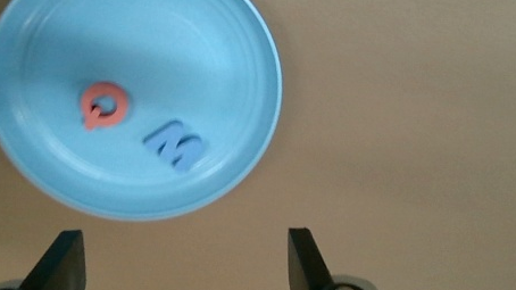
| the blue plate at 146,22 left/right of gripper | left |
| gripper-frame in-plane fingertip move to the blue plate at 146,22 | left by 35 mm, then up by 84 mm |
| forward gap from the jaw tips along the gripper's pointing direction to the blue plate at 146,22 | 147 mm |
